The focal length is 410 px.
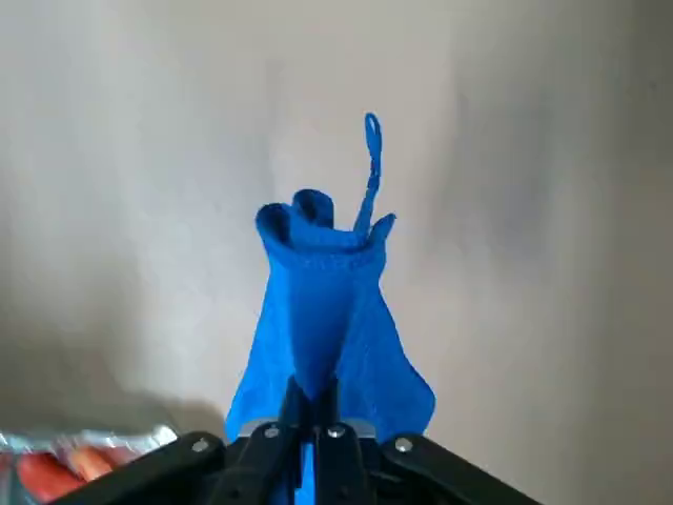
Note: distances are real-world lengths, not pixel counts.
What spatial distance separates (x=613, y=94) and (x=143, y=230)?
39.6 centimetres

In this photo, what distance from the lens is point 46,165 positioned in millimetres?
361

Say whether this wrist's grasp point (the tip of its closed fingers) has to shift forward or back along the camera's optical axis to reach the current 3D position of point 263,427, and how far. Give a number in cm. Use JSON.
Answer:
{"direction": "back", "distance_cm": 4.6}

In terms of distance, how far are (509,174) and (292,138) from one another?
0.174 metres

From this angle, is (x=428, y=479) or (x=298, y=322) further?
(x=298, y=322)

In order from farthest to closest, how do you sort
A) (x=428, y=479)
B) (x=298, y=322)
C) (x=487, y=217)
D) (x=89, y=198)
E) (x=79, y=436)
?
(x=79, y=436) → (x=89, y=198) → (x=487, y=217) → (x=298, y=322) → (x=428, y=479)

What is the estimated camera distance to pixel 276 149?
334mm

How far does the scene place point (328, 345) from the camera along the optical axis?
146 millimetres

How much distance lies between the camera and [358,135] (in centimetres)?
32.3

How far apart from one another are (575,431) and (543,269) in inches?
6.55

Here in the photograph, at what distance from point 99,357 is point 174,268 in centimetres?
13.7

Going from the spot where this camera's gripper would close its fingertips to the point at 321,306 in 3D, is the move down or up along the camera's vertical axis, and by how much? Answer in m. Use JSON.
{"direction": "up", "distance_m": 0.036}

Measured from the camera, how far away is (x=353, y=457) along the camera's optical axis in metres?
0.096

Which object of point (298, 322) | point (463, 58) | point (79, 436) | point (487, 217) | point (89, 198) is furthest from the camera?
point (79, 436)

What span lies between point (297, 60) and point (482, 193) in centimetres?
17.8

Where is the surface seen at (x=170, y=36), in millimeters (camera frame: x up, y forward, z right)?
(171, 317, -131)

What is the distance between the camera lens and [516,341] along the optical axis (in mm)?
358

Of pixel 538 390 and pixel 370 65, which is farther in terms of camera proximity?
pixel 538 390

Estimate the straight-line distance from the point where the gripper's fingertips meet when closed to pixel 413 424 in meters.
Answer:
0.047

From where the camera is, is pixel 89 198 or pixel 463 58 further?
pixel 89 198

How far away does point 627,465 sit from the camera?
0.381 m

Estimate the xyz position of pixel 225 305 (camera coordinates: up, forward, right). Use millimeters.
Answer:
(-48, 381, -105)

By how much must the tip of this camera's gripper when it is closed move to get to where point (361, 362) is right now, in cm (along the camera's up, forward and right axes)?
(1.3, 0.2, 1.8)

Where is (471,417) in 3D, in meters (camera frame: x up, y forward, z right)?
(-0.155, 0.385, 0.127)

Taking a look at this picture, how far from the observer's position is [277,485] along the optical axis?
0.093 m

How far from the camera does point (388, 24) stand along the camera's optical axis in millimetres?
298

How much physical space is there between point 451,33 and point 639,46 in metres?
0.130
